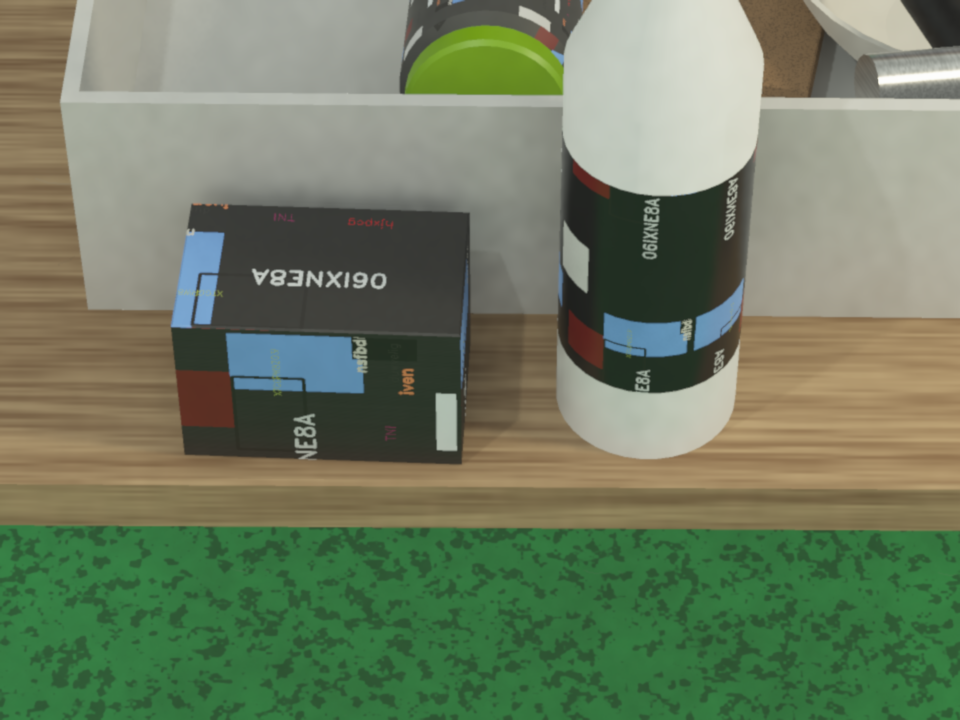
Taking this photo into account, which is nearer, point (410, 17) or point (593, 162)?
point (593, 162)

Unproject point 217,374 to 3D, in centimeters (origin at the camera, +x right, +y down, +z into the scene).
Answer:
(-10.6, 0.6, 122.8)

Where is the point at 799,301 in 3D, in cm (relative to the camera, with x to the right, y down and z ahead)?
(13.8, -2.5, 131.4)

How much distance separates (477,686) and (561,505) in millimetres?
1025

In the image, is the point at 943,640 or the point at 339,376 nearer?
the point at 339,376

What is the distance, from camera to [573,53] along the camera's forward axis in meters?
1.147

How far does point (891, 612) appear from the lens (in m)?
2.319

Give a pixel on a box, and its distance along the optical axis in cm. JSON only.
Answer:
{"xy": [323, 333], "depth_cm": 120.7}

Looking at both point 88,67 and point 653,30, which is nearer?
point 653,30

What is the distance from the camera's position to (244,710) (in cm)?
225.6

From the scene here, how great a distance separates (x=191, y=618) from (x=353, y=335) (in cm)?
114.1

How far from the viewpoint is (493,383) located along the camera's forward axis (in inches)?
50.91

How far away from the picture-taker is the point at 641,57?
1.120m

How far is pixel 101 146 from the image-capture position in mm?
1255

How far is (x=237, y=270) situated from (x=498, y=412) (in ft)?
0.432

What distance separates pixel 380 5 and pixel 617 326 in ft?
1.031

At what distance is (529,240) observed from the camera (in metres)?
1.290

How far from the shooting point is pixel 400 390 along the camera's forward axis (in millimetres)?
1229
